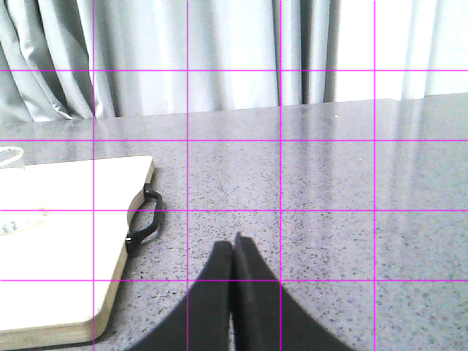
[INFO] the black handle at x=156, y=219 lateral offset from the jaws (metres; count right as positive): -0.069
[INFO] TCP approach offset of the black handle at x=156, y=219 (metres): 0.180
